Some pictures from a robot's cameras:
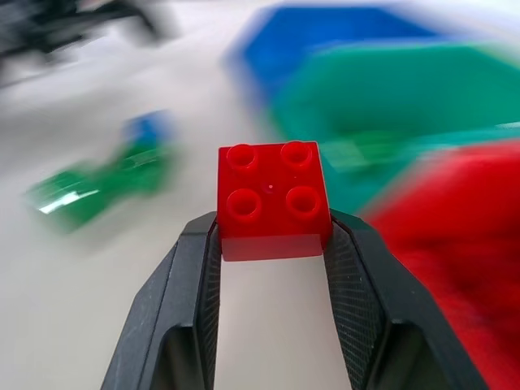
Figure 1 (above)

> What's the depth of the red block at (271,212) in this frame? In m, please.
0.089 metres from the camera.
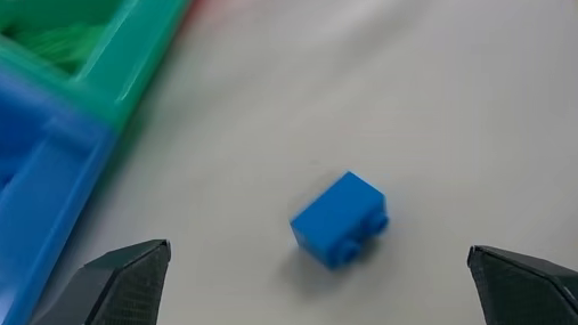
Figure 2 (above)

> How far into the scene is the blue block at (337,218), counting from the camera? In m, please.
I'd estimate 0.170 metres.
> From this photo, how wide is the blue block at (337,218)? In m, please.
It measures about 0.035 metres.
